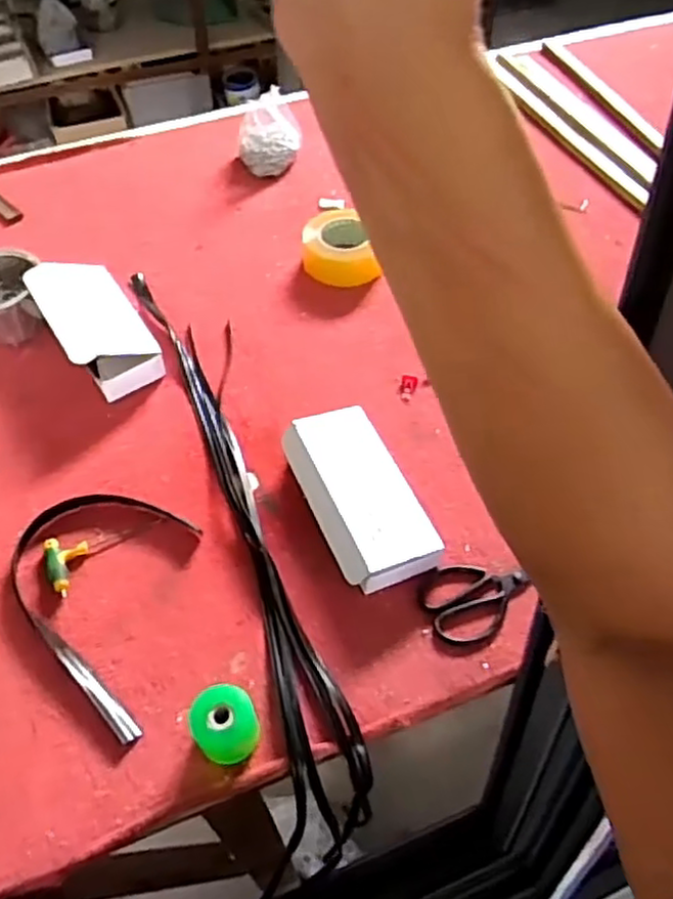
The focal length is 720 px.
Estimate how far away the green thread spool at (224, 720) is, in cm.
67.8
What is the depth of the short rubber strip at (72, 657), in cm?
78.5
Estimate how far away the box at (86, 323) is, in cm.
99.6
